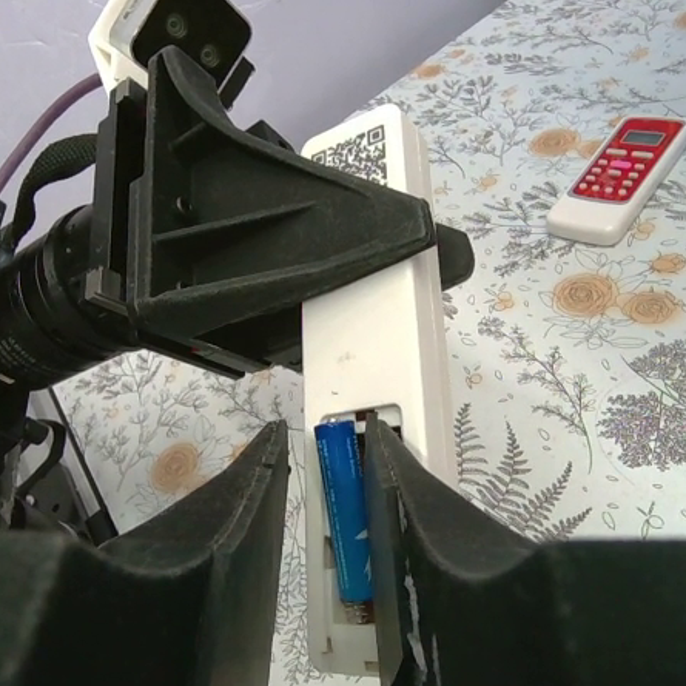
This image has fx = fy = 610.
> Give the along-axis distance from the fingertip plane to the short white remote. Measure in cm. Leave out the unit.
32
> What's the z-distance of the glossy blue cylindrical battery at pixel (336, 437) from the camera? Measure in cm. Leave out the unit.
14
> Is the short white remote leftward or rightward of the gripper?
right
